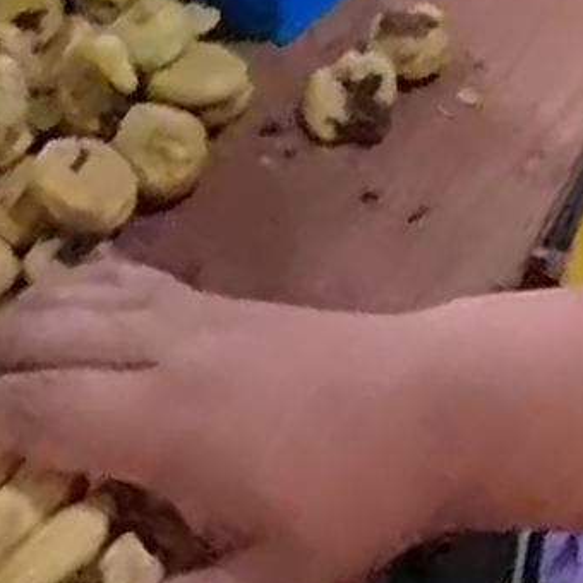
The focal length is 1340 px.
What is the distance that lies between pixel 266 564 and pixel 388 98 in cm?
25.6

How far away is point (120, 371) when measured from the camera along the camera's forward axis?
0.34 m

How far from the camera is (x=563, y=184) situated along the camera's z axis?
1.768 feet

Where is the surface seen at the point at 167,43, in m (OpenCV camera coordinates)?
(-0.050, -0.100, 0.539)

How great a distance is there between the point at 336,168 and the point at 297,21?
81 mm

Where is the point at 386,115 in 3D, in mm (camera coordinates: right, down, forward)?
(39, -73, 549)

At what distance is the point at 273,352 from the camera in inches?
13.66

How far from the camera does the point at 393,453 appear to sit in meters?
0.35

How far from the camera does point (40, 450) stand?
1.071 feet

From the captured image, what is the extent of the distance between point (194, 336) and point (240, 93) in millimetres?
227

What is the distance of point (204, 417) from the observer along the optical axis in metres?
0.33

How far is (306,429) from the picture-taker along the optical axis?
340mm

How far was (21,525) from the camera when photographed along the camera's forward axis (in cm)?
33.4

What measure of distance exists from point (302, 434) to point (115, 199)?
21.1cm

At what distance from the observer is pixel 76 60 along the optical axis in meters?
0.53

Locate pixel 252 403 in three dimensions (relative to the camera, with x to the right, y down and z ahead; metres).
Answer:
(-0.009, 0.028, 0.337)
